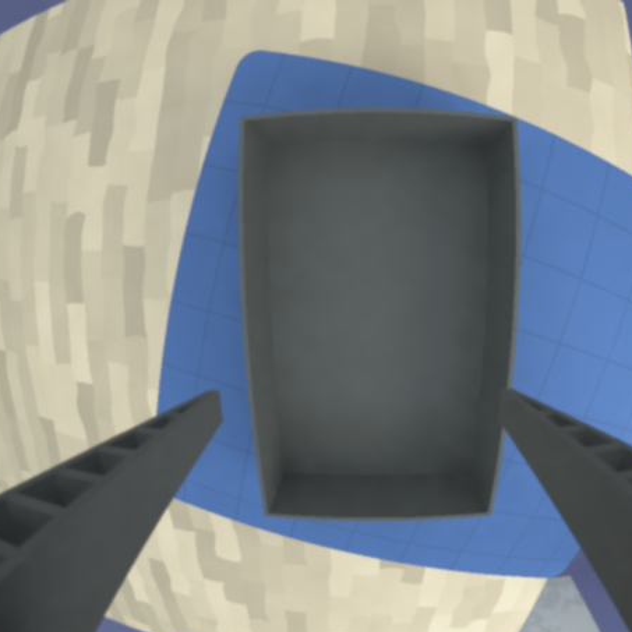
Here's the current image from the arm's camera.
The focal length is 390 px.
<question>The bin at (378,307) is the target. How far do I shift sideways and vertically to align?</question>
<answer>In the wrist camera view, aligning the jaws with the bin takes a move of 0.5 in right and 0.5 in up.</answer>
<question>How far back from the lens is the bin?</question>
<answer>In camera coordinates, the bin has a depth of 10.3 in.</answer>
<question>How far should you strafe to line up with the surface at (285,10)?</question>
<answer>Seen from the wrist camera, the surface at (285,10) is offset from the fingertips by 2.2 in left.</answer>
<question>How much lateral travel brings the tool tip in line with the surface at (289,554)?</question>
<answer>The left/right displacement of the surface at (289,554) relative to the tool tip is 2.6 in left.</answer>
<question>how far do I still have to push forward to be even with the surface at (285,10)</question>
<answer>The approach depth from the fingertips to the surface at (285,10) is about 5.8 in.</answer>
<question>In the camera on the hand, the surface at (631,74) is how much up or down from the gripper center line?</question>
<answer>In the eye-in-hand camera, the up/down gap between the gripper's aim and the surface at (631,74) is 8.6 in up.</answer>
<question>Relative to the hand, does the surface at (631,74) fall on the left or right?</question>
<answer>To center on the surface at (631,74), the arm must translate right.</answer>
